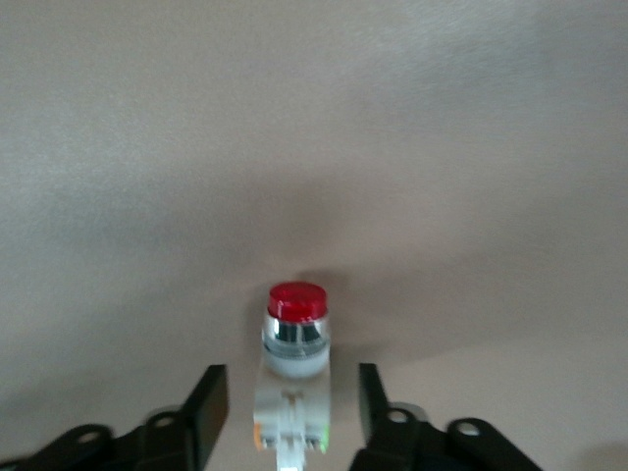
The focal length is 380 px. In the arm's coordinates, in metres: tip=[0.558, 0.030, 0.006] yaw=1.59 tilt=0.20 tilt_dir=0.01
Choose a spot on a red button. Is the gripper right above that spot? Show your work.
Red button: pixel (293, 353)
Going straight down, the gripper lands at: (293, 383)
Error right in the image ≈ 0.001 m
Error up in the image ≈ 0.023 m
Image right, in the arm's axes = (cos(yaw), sin(yaw)) = (cos(1.59), sin(1.59)) = (-0.019, 1.000)
Image up, in the arm's axes = (-sin(yaw), cos(yaw)) = (-1.000, -0.019)
Move = error right × image right + error up × image up = 0.001 × (-0.019, 1.000) + 0.023 × (-1.000, -0.019) = (-0.023, 0.001) m
Target = tip + move = (0.558, 0.030) + (-0.023, 0.001) = (0.535, 0.031) m
Distance to move = √((-0.023)² + 0.001²) = 0.023 m
Lined up (within 0.02 m)? 0.023 ≥ 0.02, so no
